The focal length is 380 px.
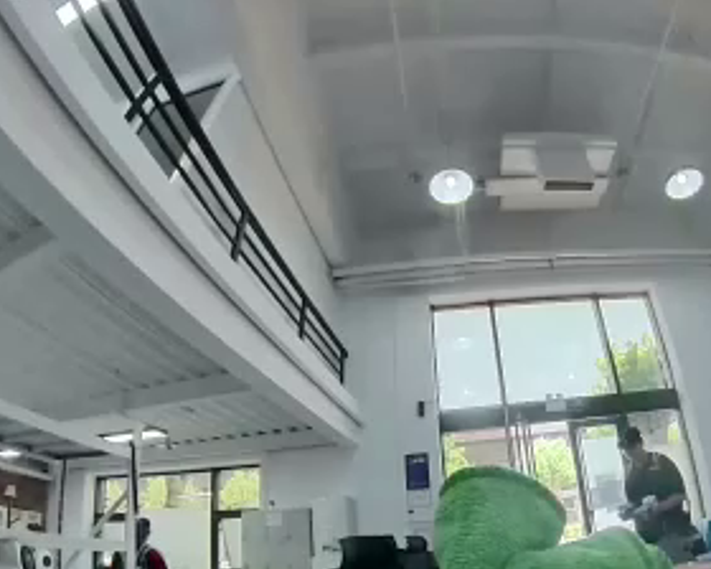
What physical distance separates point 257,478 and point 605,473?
4494mm

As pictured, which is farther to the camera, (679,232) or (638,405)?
(679,232)

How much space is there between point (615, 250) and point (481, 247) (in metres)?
1.909

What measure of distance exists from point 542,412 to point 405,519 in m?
2.187

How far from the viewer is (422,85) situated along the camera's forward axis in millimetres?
4380

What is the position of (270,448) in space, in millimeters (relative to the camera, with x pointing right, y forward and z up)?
(-1167, 4723, -1982)

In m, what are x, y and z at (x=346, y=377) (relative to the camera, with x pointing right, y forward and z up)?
(-0.146, 5.051, -1.186)

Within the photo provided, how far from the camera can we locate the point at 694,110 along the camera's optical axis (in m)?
3.679

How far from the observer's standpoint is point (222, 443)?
16.258ft

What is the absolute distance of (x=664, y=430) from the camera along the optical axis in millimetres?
3516

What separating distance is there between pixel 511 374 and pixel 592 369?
1.140 metres

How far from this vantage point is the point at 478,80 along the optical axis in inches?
166.68

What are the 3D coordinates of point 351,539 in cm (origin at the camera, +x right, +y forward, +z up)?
(-8.5, 151.3, -112.3)

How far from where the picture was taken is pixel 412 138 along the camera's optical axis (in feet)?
15.996

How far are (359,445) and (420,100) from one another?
4.113 meters

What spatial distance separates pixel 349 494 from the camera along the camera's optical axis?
411.5cm

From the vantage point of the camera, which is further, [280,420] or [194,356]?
[280,420]

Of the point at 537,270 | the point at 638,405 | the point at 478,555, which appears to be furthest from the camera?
the point at 537,270

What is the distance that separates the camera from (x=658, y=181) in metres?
4.472

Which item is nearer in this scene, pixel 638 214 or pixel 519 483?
pixel 519 483

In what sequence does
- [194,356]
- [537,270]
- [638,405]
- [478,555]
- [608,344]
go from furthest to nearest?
[537,270] > [608,344] > [638,405] > [194,356] > [478,555]

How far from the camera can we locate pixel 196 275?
93.83 inches

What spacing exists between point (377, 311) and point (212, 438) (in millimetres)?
2813
